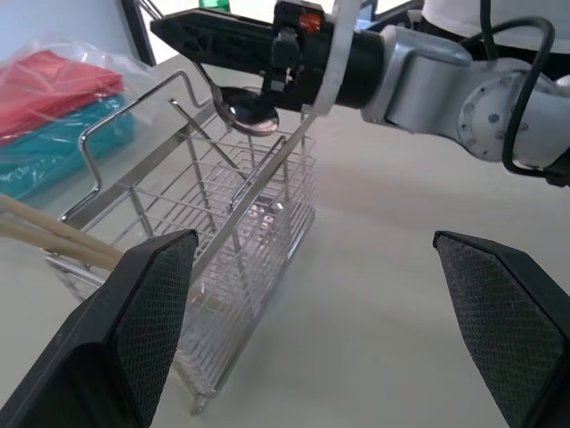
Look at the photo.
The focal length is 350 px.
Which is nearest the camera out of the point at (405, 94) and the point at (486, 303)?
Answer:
The point at (486, 303).
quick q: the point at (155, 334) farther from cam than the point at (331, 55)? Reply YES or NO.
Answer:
NO.
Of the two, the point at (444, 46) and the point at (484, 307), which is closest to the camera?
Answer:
The point at (484, 307).
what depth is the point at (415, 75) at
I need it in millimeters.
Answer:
200 mm.
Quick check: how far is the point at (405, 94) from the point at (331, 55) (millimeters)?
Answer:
51 mm.
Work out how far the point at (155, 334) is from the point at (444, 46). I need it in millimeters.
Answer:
207 mm.
